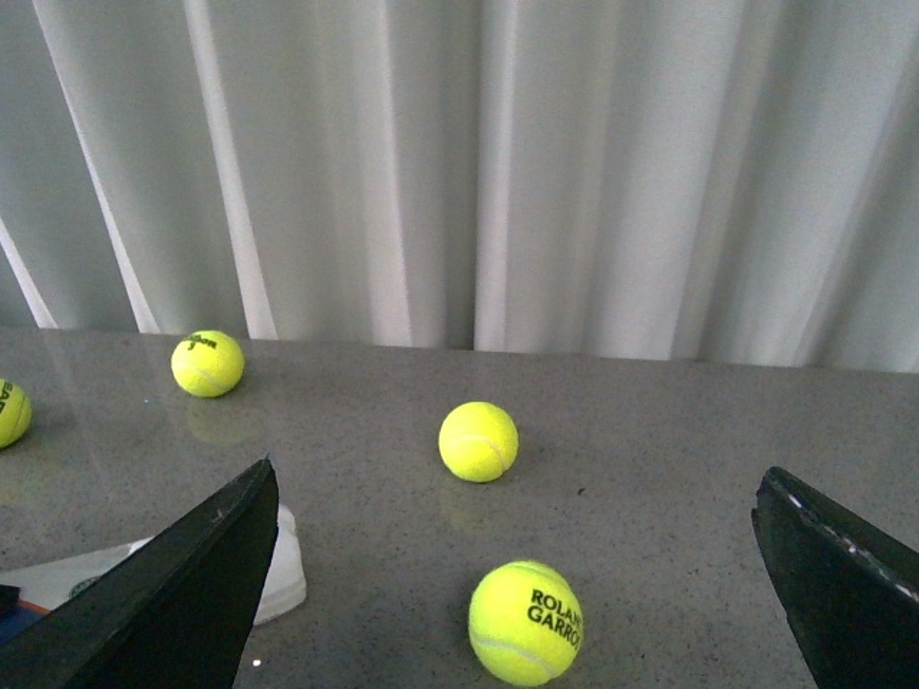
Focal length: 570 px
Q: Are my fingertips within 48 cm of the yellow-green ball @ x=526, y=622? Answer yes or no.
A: Yes.
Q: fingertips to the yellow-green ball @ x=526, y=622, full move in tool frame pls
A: Right 2.8 cm, down 21.7 cm and forward 12.2 cm.
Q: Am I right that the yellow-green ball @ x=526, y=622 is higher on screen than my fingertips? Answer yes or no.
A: No.
